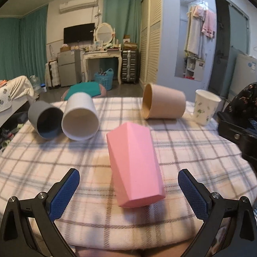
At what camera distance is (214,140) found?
0.770 ft

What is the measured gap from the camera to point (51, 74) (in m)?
2.131

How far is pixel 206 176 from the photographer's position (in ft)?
0.527

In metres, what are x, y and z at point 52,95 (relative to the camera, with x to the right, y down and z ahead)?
(-1.492, -0.680, 1.995)

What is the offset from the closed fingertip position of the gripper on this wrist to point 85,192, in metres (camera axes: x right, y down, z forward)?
(-0.059, 0.043, 0.013)

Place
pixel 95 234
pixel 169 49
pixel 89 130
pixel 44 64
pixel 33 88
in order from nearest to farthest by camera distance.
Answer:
1. pixel 95 234
2. pixel 89 130
3. pixel 169 49
4. pixel 33 88
5. pixel 44 64

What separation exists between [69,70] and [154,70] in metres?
1.788

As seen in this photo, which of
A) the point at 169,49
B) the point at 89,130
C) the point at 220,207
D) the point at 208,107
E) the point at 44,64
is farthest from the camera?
the point at 44,64

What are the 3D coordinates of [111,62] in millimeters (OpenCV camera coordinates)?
(-361, -1388, 2284)

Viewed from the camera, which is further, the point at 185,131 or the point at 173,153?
the point at 185,131

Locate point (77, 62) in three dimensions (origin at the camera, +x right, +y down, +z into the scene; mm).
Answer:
(-1082, -1446, 2177)

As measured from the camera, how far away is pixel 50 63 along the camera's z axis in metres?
1.951

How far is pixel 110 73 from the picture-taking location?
1.884 metres

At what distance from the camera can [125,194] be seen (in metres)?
0.103

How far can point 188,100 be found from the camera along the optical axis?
1424 mm

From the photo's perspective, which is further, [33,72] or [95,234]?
[33,72]

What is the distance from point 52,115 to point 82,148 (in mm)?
123

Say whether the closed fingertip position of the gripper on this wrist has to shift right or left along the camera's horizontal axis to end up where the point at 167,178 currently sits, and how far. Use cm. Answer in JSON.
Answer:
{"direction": "right", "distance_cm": 5.9}

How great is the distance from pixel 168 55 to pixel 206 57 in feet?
1.705

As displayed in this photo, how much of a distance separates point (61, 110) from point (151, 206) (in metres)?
0.237

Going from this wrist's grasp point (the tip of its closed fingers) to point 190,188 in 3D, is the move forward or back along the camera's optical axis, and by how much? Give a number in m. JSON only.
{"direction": "back", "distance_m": 0.050}

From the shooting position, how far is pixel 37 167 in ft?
0.537

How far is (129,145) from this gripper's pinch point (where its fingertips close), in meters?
0.025

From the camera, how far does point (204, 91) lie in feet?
0.926

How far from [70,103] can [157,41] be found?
1511 millimetres

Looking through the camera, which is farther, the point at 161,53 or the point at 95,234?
the point at 161,53

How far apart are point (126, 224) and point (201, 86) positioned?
5.487ft
